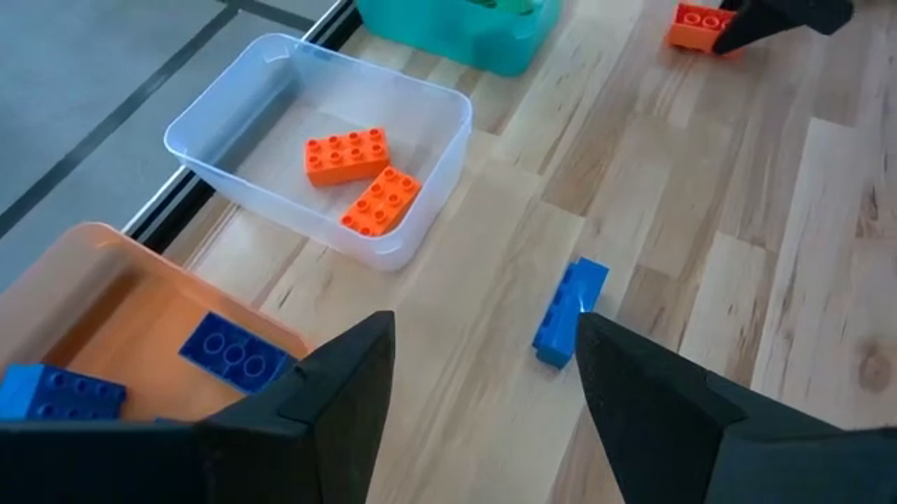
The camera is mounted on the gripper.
**Which half of a non-mirrored copy of this photo contains the blue block seen at (222, 347), left or right?
(1) left (2) right**
1

**Between the blue block seen at (222, 347) and the blue brick seen at (578, 293), which has the smaller pixel column number, counting from the image's left edge: the blue brick seen at (578, 293) or the blue block seen at (222, 347)?
(1) the blue block (2) the blue brick**
1

